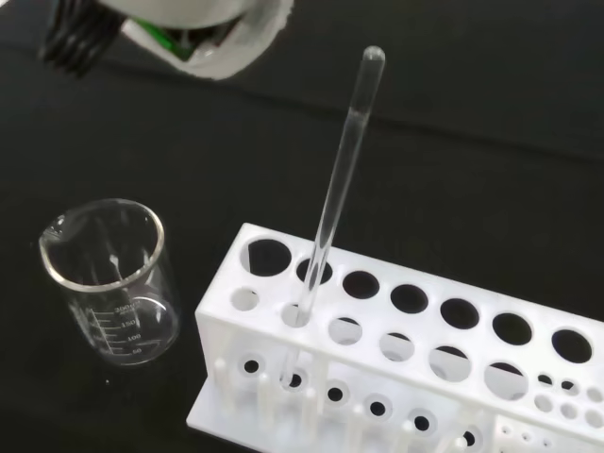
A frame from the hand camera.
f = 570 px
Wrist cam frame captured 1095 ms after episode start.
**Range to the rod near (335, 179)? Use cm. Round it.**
25cm

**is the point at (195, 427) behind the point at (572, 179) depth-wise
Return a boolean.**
false

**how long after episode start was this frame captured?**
1095 ms

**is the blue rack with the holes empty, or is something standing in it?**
The rack is white, not blue, and a clear glass rod or tube is standing in it.

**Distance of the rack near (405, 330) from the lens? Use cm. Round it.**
31cm

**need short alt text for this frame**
Glass beaker beside white test tube rack

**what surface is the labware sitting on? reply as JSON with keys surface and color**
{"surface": "flat tabletop or bench", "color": "black"}

